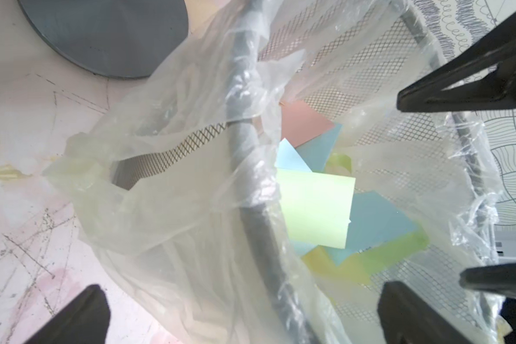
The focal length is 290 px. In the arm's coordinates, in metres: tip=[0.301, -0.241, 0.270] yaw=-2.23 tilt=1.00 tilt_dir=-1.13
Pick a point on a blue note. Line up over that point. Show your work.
Blue note: pixel (315, 150)
Where the gripper would land: (98, 273)
Offset right in the picture: about 0.130 m
Offset up in the picture: about 0.095 m
Picture right, in the arm's axes = (cos(yaw), sin(yaw)) = (cos(-2.23), sin(-2.23)) = (-0.612, -0.790)
Picture up, in the arm's axes = (-sin(yaw), cos(yaw)) = (0.790, -0.612)
Move = offset right * picture right + offset up * picture up = 0.130 * (-0.612, -0.790) + 0.095 * (0.790, -0.612) = (-0.005, -0.161) m
New position = tip + move = (0.301, -0.241) + (-0.005, -0.161) = (0.296, -0.402) m
Distance to move = sqrt((-0.005)^2 + (-0.161)^2) = 0.161 m
Lined up before the move (within 0.02 m)? 0.161 >= 0.02, so no
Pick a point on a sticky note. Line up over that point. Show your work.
Sticky note: pixel (315, 196)
Where the gripper would land: (98, 273)
Offset right in the picture: about 0.105 m
Offset up in the picture: about 0.052 m
Picture right, in the arm's axes = (cos(yaw), sin(yaw)) = (cos(-2.23), sin(-2.23)) = (-0.612, -0.790)
Picture up, in the arm's axes = (-sin(yaw), cos(yaw)) = (0.790, -0.612)
Move = offset right * picture right + offset up * picture up = 0.105 * (-0.612, -0.790) + 0.052 * (0.790, -0.612) = (-0.023, -0.115) m
New position = tip + move = (0.301, -0.241) + (-0.023, -0.115) = (0.278, -0.356) m
Distance to move = sqrt((-0.023)^2 + (-0.115)^2) = 0.117 m
Lined up before the move (within 0.02 m)? 0.117 >= 0.02, so no
